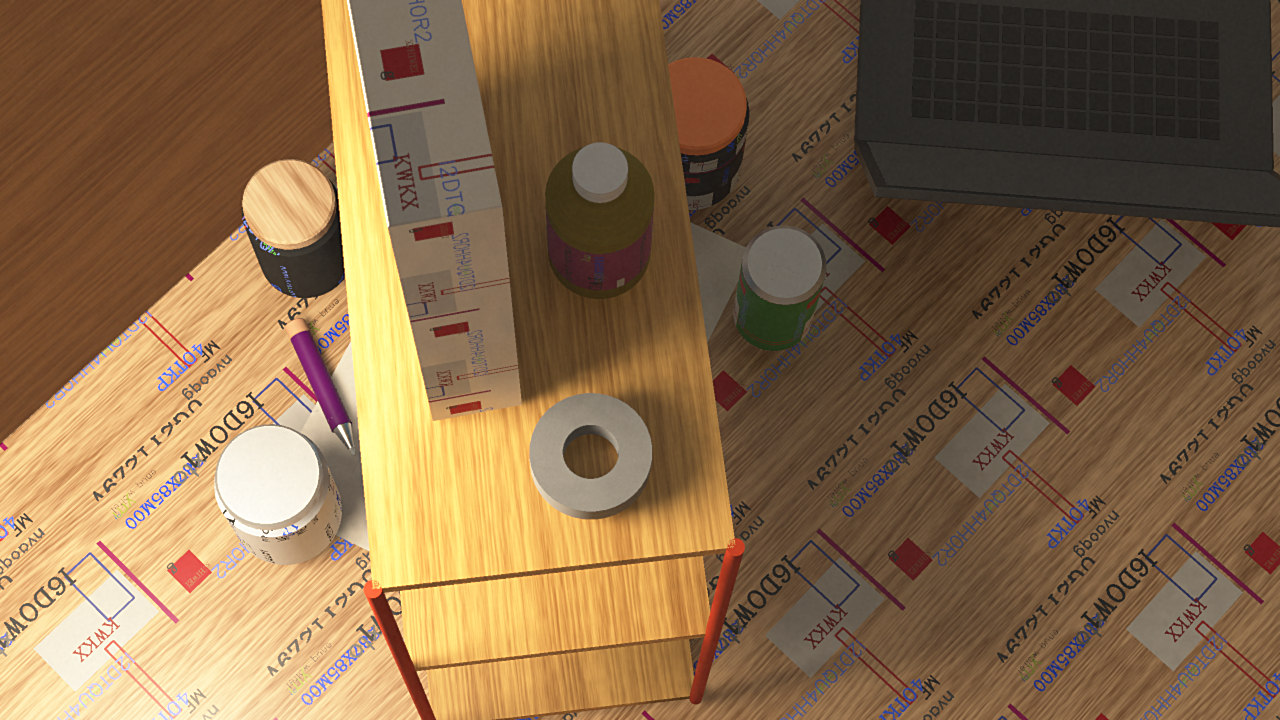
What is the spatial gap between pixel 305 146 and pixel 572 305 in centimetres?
150.3

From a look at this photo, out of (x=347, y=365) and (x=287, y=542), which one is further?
(x=347, y=365)

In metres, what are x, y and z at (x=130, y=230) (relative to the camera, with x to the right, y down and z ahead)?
(-0.620, -0.158, 2.703)

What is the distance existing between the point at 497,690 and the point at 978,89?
0.66m

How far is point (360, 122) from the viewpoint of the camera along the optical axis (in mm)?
1340

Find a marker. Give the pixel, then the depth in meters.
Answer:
(321, 381), 1.798 meters

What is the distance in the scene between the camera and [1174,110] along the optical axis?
6.221ft

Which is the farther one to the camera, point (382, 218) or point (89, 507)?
point (89, 507)

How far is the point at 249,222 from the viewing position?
1729mm

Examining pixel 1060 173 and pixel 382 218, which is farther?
pixel 1060 173

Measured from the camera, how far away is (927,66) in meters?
1.90

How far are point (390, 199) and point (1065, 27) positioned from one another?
3.481 feet

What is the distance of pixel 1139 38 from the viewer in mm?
1917

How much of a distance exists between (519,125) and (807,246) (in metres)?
0.44

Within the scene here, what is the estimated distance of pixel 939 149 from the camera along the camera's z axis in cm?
186.0

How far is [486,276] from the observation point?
1078mm

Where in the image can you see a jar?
(709, 128)

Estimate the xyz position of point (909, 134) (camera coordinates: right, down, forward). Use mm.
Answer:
(229, -191, 1885)

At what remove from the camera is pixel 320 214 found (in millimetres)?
1732
